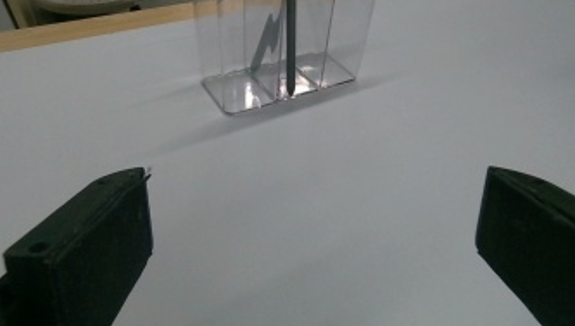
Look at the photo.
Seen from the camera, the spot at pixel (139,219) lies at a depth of 8.3 centimetres.
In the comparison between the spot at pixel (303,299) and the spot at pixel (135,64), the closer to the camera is the spot at pixel (303,299).
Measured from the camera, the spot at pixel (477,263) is 20.5 centimetres away.
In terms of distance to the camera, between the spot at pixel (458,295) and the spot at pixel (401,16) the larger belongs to the spot at pixel (401,16).
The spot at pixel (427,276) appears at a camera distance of 19.7 centimetres.
